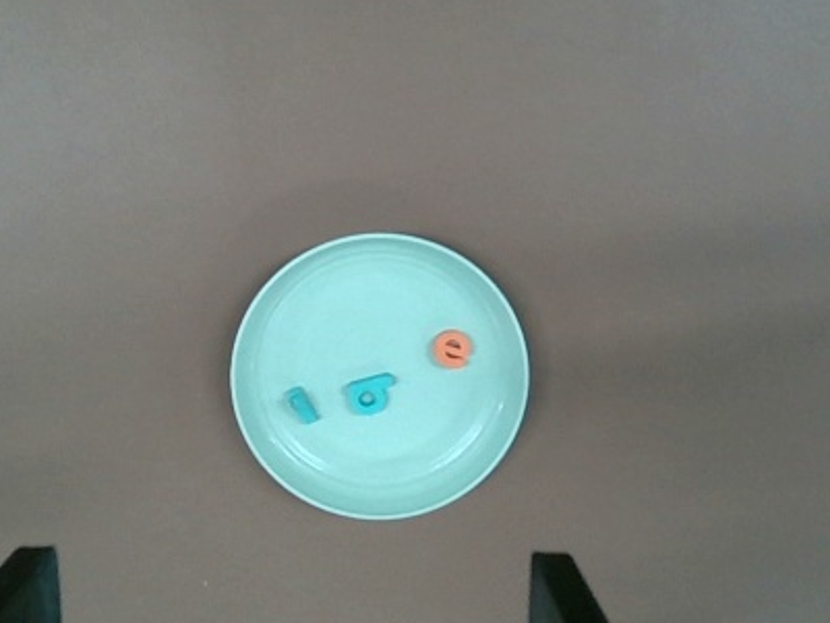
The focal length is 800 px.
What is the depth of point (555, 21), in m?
0.516
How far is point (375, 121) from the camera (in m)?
0.528
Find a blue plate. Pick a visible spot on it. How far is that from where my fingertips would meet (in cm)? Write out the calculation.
Where the fingertips would meet: at (302, 570), depth ≈ 16.4 cm
Blue plate: at (379, 419), depth ≈ 55.8 cm
Ahead = object depth − fingertip depth = 55.8 − 16.4 = 39.4 cm
Right of the fingertips ≈ 2.8 cm
Down from the fingertips ≈ 3.8 cm
Straight-line distance = √(ahead² + right² + down²) = √(39.4² + 2.8² + 3.8²) = 39.7 cm
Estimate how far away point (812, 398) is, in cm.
55.6
